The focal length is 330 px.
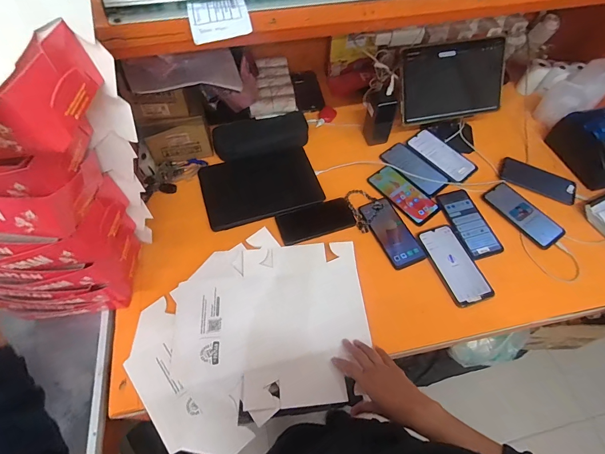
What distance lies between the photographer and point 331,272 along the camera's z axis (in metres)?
0.643

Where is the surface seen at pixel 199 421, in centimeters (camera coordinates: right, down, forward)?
(-16.1, 30.3, 50.9)

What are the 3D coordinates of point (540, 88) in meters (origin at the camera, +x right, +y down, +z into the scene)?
(0.653, -0.381, 0.896)

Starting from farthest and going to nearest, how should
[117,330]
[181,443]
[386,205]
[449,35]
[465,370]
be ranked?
[465,370], [449,35], [386,205], [117,330], [181,443]

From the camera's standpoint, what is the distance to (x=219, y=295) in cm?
61.6

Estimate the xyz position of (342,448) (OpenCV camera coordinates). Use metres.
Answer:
(0.059, 0.325, 0.478)

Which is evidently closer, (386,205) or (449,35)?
(386,205)

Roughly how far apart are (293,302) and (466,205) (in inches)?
17.36

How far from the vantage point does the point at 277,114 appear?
2.723 feet

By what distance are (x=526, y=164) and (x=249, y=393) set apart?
0.807 metres

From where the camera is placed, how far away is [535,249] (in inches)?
26.50

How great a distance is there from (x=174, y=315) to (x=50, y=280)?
203 millimetres

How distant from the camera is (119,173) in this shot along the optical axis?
1.509 ft

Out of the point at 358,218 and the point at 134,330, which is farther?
the point at 358,218

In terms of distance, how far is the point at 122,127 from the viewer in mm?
407

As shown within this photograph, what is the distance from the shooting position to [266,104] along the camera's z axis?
0.806m

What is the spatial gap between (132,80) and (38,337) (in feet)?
1.599

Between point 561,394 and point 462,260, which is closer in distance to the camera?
point 462,260

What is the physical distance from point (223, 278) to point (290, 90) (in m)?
0.503

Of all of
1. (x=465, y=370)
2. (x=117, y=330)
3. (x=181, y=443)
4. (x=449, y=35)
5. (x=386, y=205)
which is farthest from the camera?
(x=465, y=370)

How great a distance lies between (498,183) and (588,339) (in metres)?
0.730

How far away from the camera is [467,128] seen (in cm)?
82.7

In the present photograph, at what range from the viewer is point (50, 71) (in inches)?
11.06
